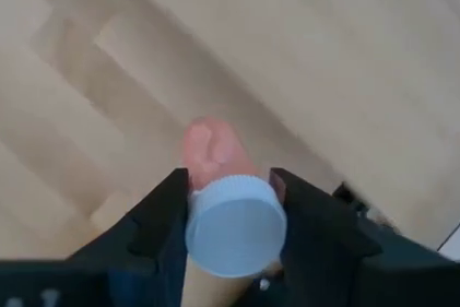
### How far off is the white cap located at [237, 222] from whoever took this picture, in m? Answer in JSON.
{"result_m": 0.084}

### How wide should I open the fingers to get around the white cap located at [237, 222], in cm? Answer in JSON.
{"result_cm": 2.4}

